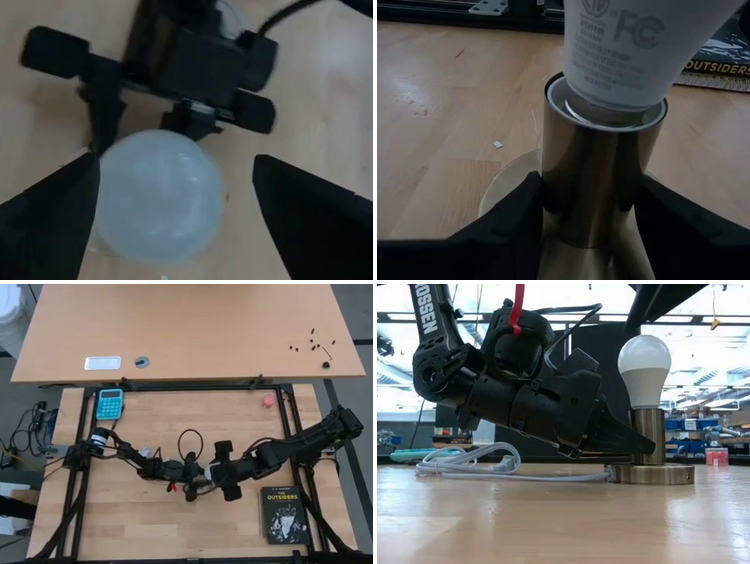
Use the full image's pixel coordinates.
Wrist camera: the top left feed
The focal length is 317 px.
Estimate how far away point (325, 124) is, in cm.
35.3
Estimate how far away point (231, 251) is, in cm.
29.1
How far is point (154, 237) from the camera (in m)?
0.156
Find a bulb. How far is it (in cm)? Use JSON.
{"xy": [156, 190], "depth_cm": 15.9}
